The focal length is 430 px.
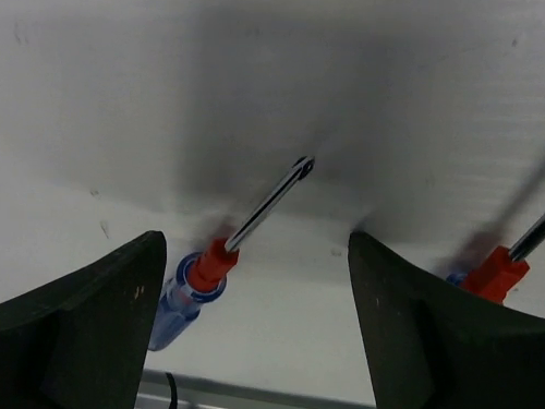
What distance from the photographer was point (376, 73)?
0.107 m

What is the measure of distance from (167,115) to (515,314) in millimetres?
105

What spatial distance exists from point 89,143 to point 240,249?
0.069 meters

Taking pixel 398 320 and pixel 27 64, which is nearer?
pixel 398 320

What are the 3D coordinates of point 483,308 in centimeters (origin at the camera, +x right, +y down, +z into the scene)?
(3.9, 1.9, 7.9)

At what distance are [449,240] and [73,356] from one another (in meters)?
0.118

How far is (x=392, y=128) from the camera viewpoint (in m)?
0.118

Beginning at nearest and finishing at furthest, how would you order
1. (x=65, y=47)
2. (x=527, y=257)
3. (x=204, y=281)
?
(x=65, y=47) → (x=527, y=257) → (x=204, y=281)

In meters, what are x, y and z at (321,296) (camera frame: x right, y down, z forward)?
(0.021, 0.040, 0.185)

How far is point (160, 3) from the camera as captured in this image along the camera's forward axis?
0.346ft

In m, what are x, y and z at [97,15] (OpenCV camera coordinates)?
(-0.047, -0.050, 0.111)

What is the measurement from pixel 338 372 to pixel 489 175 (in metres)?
0.155

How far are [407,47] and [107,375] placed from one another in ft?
0.339

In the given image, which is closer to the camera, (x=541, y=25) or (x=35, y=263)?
(x=541, y=25)

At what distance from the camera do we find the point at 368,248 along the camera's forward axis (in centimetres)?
12.4

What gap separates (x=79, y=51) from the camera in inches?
4.76

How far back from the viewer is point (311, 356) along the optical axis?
229mm

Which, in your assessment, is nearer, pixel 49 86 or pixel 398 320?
pixel 398 320

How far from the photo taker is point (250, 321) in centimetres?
21.5

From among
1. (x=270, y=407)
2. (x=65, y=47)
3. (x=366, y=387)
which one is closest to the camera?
(x=65, y=47)

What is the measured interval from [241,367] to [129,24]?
207mm

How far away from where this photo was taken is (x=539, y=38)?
0.093 metres

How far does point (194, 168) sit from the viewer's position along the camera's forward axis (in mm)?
145
